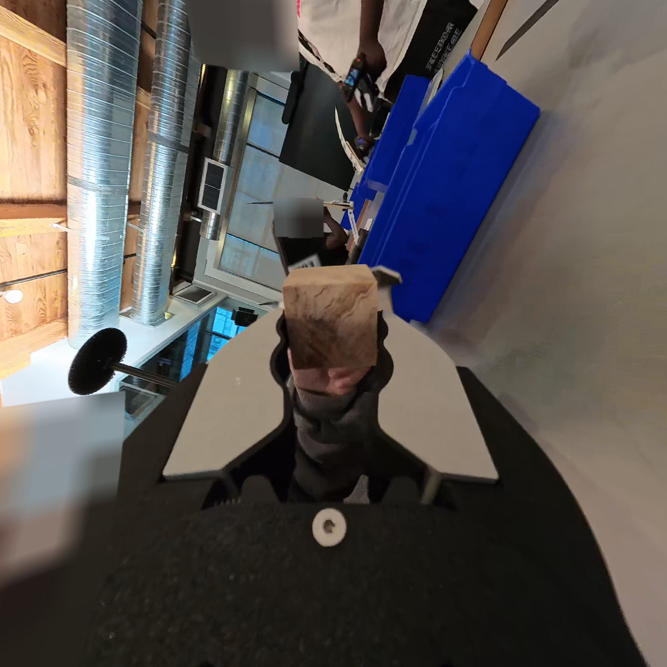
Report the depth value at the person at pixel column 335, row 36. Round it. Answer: Approx. 0.98 m.
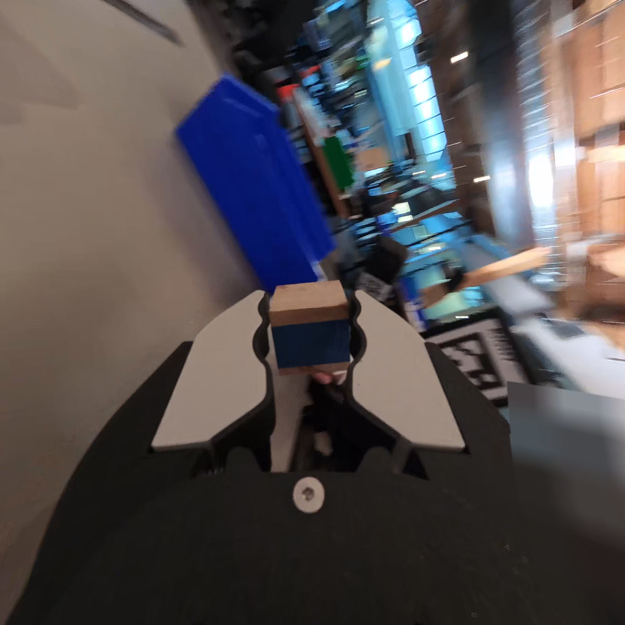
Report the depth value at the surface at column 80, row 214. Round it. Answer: Approx. 0.21 m.
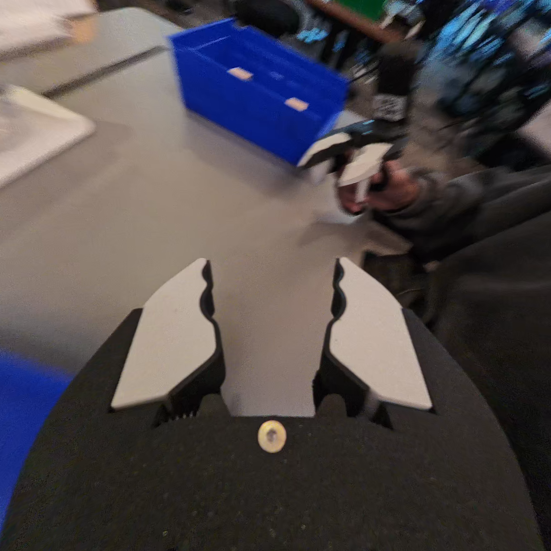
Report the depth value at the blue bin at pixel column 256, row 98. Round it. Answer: Approx. 0.39 m.
